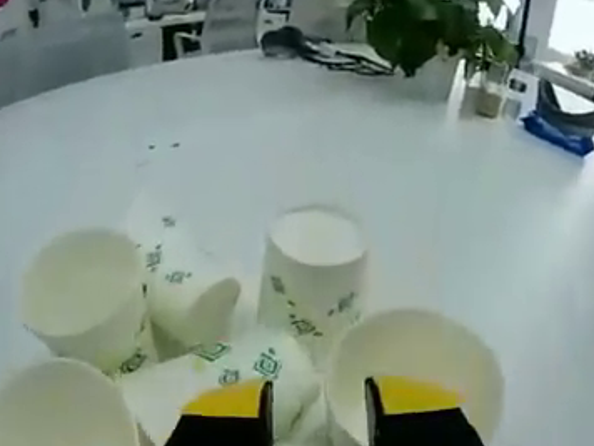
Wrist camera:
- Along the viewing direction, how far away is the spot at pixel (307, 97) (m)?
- 0.659 meters
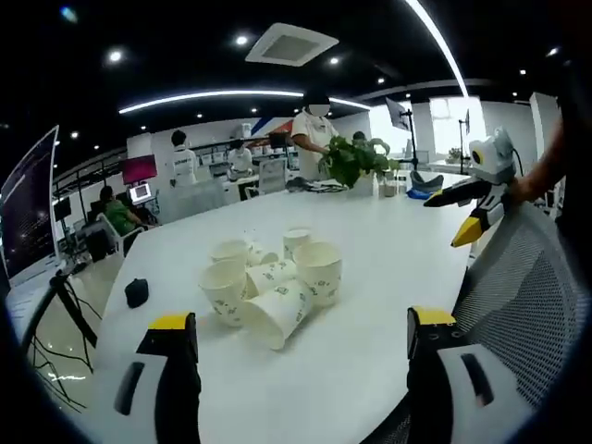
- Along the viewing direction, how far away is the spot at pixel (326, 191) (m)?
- 1.143 meters
